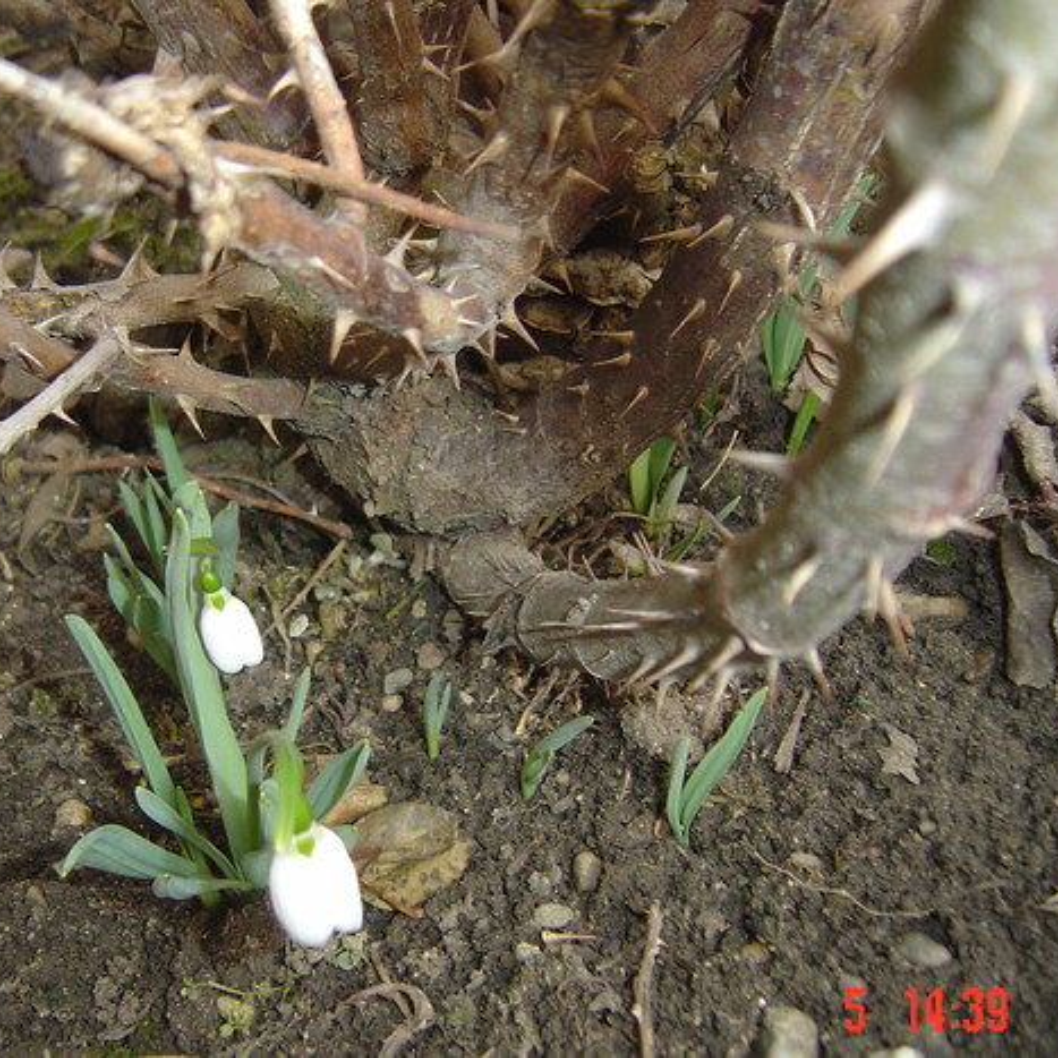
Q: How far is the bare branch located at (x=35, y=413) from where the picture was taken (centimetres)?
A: Maybe 36.9 cm.
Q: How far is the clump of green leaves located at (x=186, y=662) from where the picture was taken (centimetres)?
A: Maybe 38.7 cm.
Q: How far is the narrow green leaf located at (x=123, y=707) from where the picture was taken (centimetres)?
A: Maybe 40.3 cm.
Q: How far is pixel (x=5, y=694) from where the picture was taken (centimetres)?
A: Maybe 49.0 cm.
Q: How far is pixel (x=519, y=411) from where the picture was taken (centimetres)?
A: Maybe 46.1 cm.
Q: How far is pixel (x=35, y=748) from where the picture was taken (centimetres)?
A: Maybe 47.3 cm.
